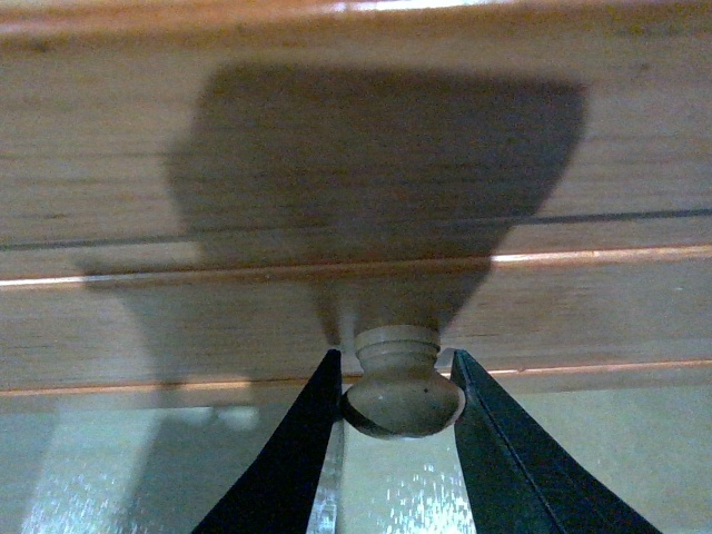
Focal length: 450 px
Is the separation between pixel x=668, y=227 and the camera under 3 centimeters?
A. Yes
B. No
B.
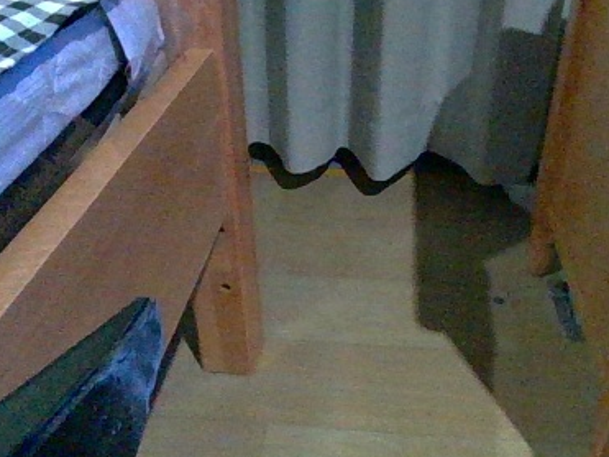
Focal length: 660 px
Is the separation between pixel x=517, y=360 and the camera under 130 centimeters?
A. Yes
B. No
A.
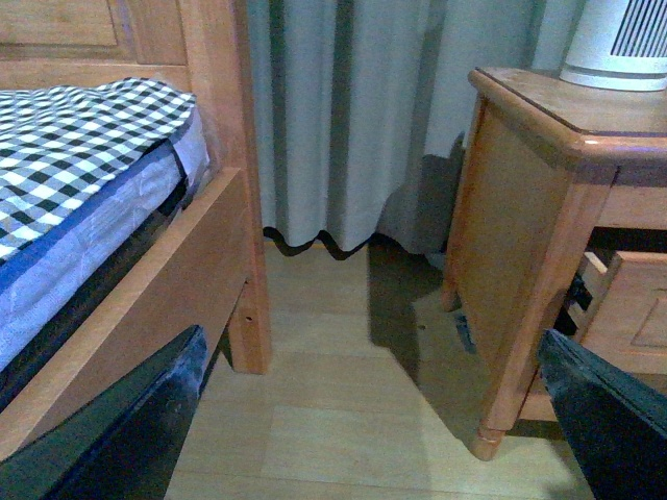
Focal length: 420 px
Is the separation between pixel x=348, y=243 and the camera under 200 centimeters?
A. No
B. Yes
B.
